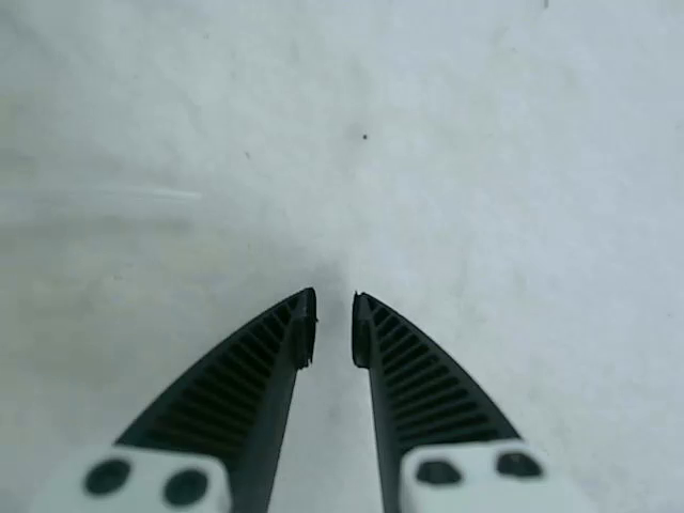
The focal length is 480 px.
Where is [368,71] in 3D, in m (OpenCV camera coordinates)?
(0.005, -0.049, 0.127)

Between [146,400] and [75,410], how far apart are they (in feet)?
0.07

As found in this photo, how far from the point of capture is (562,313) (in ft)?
0.48

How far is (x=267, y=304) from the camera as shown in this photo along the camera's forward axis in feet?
0.45

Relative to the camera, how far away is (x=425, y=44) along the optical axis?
12.7 cm

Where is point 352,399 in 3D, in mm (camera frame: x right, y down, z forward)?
(0, 43, 146)

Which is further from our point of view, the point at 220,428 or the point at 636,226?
the point at 636,226

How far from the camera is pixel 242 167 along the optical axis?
0.13 m

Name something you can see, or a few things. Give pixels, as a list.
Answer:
- thin clear tube [107, 195]

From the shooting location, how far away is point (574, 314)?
147 millimetres

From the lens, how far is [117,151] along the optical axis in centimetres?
12.6

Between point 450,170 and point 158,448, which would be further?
point 450,170

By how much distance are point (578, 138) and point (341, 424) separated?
10.8 centimetres

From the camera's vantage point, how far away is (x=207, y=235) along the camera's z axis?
0.13m

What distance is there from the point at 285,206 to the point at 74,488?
82 mm

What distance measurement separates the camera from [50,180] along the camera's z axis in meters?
0.13
